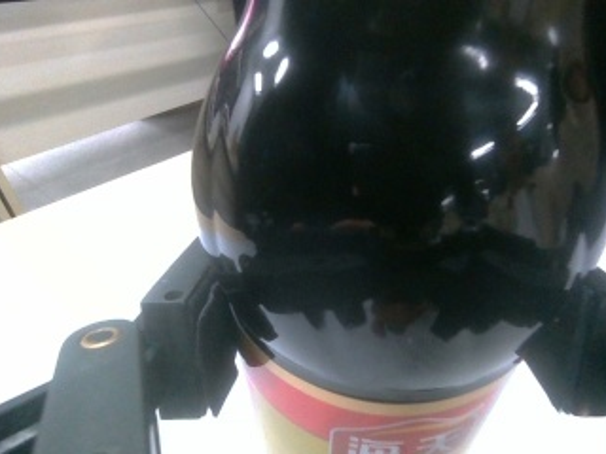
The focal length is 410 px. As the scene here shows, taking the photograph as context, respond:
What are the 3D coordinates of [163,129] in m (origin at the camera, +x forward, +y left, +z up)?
(1.878, 0.617, 0.435)

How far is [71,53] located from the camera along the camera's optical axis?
128.2 cm

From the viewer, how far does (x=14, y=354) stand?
0.735 feet

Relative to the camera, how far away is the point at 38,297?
0.256 m

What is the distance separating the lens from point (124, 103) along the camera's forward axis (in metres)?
1.464

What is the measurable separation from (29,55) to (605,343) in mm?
1493

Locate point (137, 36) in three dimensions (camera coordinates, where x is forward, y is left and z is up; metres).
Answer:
(1.403, 0.549, 0.634)

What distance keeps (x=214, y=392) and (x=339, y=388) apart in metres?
0.026

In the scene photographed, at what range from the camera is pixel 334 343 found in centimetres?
6.1

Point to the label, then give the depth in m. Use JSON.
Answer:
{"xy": [375, 428], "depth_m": 0.073}

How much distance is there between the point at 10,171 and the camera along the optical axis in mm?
1586

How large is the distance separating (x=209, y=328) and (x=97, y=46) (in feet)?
4.971

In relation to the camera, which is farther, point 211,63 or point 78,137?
point 211,63

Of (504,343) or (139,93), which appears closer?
(504,343)

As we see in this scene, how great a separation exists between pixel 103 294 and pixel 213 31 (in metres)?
1.576

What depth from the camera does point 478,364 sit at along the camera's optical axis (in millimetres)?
62

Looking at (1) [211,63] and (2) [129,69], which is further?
(1) [211,63]

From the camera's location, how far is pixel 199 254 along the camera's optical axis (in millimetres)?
86
